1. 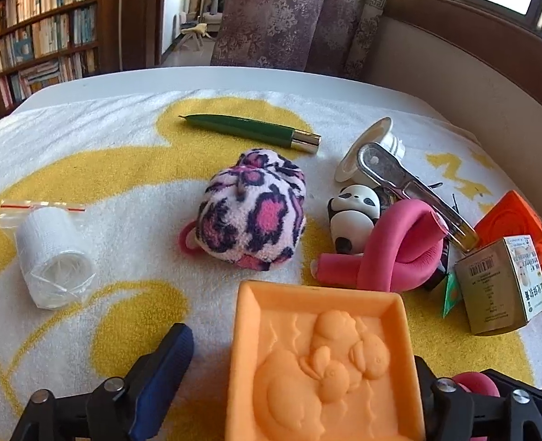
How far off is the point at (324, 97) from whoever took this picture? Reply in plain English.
Measured from the camera, the point at (324, 97) is 14.2 in away.
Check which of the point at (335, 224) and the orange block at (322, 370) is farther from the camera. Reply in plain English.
From the camera's viewpoint, the farther of the point at (335, 224) and the orange block at (322, 370) is the point at (335, 224).
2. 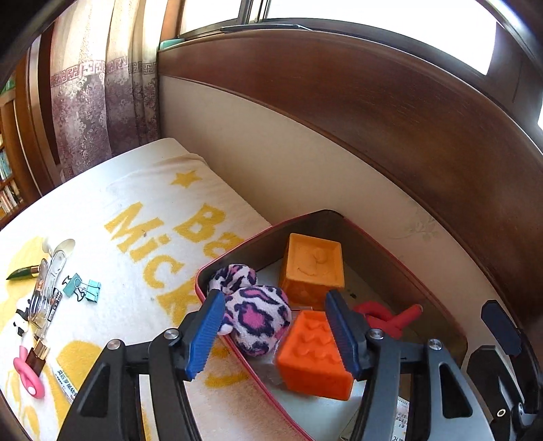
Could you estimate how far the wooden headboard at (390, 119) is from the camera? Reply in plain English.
The wooden headboard at (390, 119) appears at a camera distance of 5.2 in.
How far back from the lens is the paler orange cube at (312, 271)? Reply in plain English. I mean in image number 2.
Measured from the camera, the paler orange cube at (312, 271) is 6.9 in away.
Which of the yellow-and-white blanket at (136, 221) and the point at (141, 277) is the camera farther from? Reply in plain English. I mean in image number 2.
Measured from the camera, the farther of the yellow-and-white blanket at (136, 221) and the point at (141, 277) is the yellow-and-white blanket at (136, 221).
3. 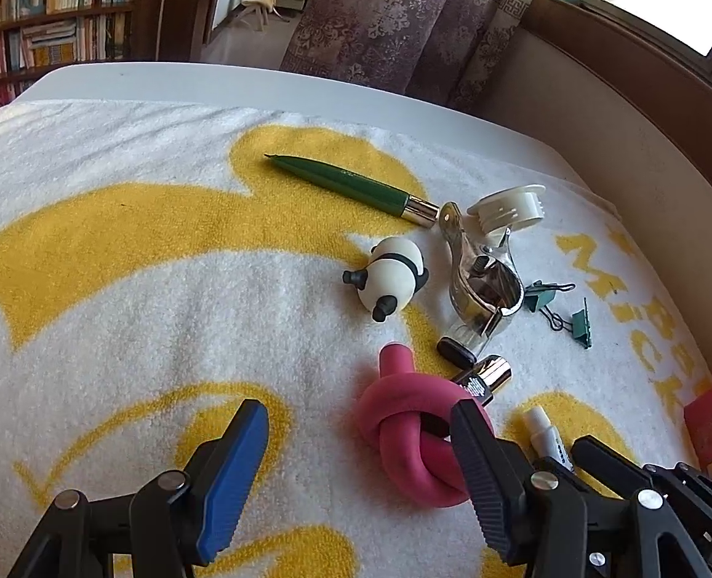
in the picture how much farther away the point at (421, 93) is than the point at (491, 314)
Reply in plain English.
The point at (421, 93) is farther from the camera than the point at (491, 314) by 22.4 in.
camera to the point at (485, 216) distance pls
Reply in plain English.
Along the camera's viewing axis, the point at (485, 216) is 10.3 in out.
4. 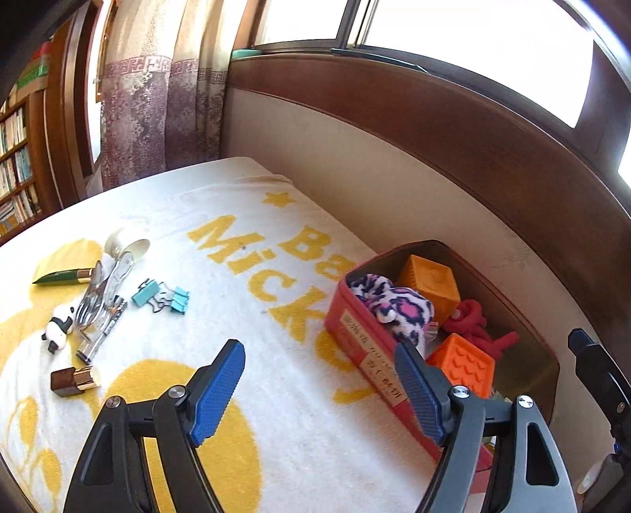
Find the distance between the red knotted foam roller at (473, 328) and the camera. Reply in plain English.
The depth at the red knotted foam roller at (473, 328) is 8.8 in.
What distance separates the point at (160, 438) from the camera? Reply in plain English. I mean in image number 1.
From the lens, the point at (160, 438) is about 3.1 in away.
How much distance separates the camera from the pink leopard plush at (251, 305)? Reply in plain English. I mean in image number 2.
Relative to the camera, the pink leopard plush at (251, 305) sits at a depth of 5.0 in.
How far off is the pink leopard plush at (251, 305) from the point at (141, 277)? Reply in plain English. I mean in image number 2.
The direct distance between the point at (141, 277) and the pink leopard plush at (251, 305) works out to 6.2 in.
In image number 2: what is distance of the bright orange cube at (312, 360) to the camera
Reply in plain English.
The range from the camera to the bright orange cube at (312, 360) is 4.6 in.
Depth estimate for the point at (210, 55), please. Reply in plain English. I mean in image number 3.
In camera coordinates, the point at (210, 55) has a depth of 83.3 in.
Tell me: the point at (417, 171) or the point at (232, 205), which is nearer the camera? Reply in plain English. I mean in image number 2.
In the comparison between the point at (417, 171) and the point at (232, 205), the closer to the camera is the point at (417, 171).
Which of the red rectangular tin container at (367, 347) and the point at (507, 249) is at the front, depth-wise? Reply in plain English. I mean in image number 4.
The nearer to the camera, of the red rectangular tin container at (367, 347) and the point at (507, 249), is the red rectangular tin container at (367, 347).
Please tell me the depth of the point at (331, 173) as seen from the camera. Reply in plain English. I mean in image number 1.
The estimated depth of the point at (331, 173) from the camera is 8.7 in.
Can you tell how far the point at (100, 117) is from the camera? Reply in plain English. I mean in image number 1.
The depth of the point at (100, 117) is 9.9 in.
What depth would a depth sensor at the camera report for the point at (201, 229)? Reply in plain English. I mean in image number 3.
The estimated depth of the point at (201, 229) from the camera is 7.9 in.
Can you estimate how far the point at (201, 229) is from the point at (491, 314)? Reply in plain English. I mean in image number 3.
Going straight from the point at (491, 314) to the point at (201, 229) covers 6.5 in.
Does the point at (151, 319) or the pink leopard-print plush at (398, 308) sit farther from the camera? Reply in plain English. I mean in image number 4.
Checking the point at (151, 319) against the pink leopard-print plush at (398, 308), the farther from the camera turns out to be the point at (151, 319).
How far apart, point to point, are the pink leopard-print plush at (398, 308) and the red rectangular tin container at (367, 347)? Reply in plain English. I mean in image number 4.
Measured in 3D, the distance from the pink leopard-print plush at (398, 308) to the red rectangular tin container at (367, 347) is 1.7 in.
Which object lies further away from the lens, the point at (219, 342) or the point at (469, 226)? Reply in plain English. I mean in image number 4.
Between the point at (219, 342) and the point at (469, 226), the object deeper in the scene is the point at (469, 226).
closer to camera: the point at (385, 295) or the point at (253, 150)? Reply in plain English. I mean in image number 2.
Comparing the point at (385, 295) and the point at (253, 150), the smaller distance from the camera belongs to the point at (385, 295).
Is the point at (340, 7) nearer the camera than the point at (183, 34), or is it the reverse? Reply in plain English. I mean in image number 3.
The point at (340, 7) and the point at (183, 34) differ in depth, and the closer of them is the point at (340, 7).
